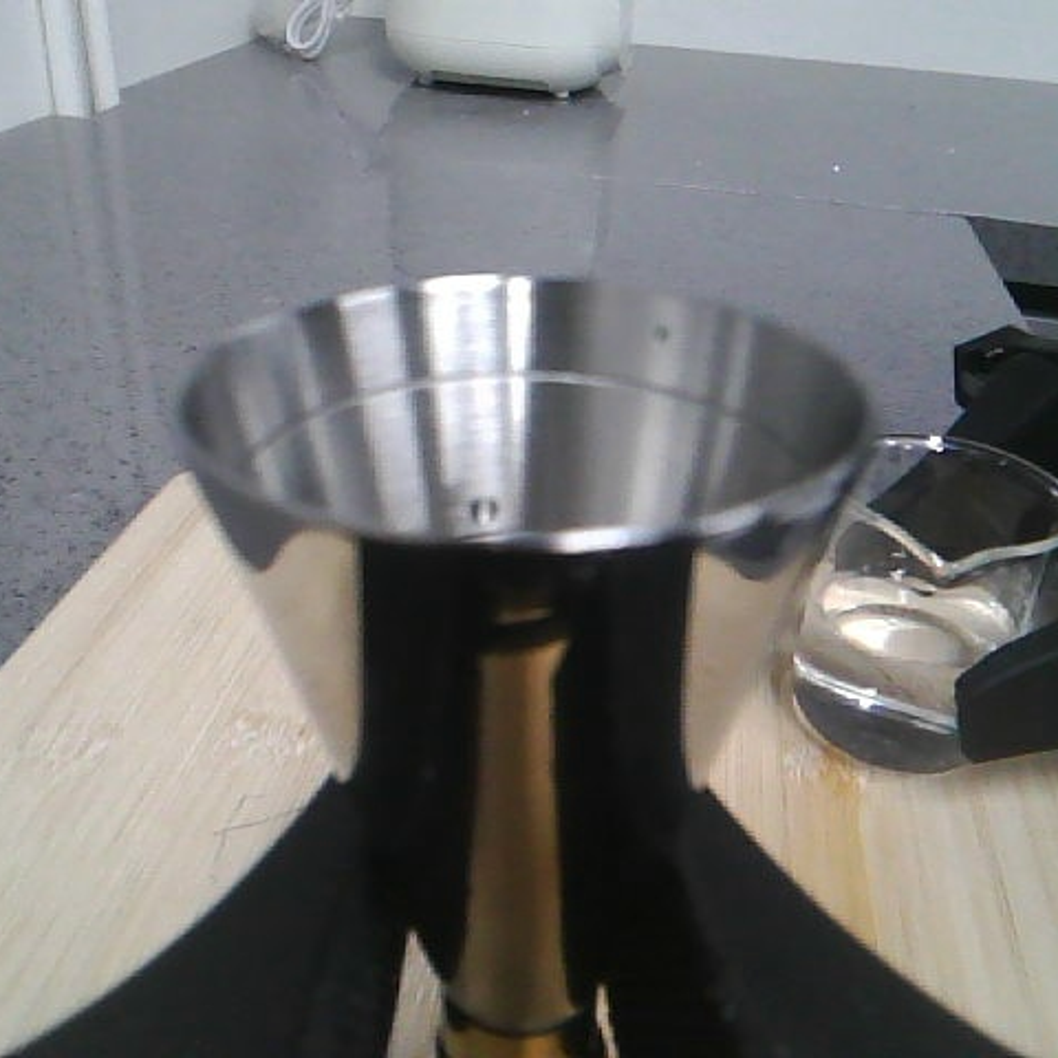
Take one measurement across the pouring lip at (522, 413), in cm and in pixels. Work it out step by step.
Real size ≈ 4.9 cm
Edge pixels: (176, 395), (876, 432)
Size in the image = √((876 − 176)² + (432 − 395)²) = 701 px
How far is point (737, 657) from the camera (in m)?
0.07
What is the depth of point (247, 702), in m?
0.25
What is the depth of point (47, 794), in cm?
22.0
